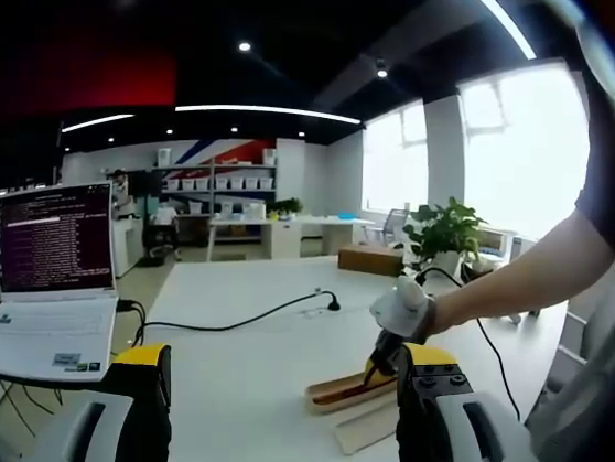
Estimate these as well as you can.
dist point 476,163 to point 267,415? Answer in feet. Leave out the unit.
10.3
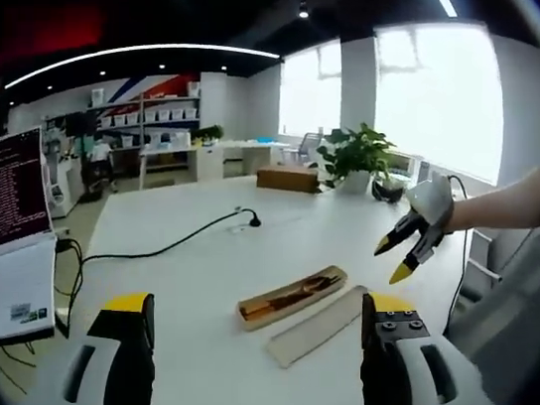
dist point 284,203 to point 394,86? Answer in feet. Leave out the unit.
8.4
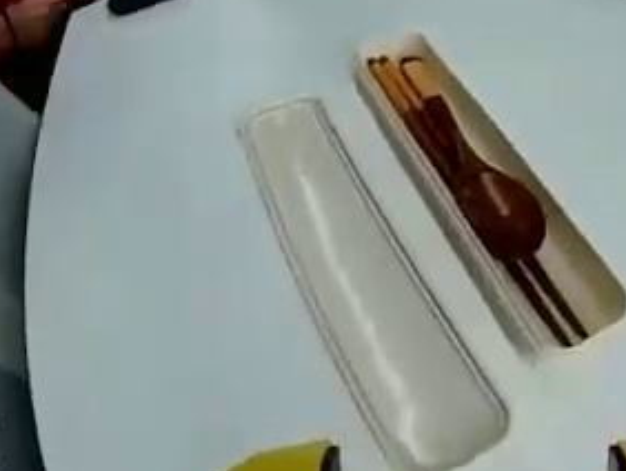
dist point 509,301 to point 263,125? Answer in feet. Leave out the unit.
0.6
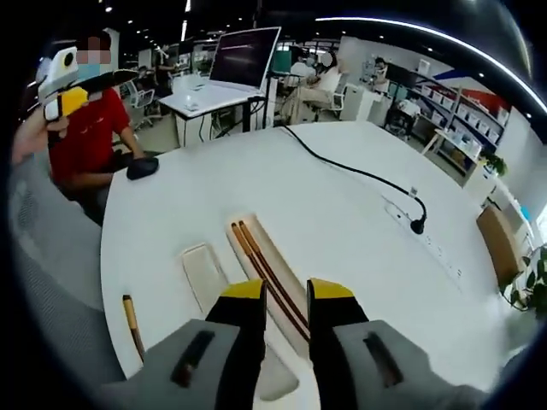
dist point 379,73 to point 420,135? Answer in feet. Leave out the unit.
6.5
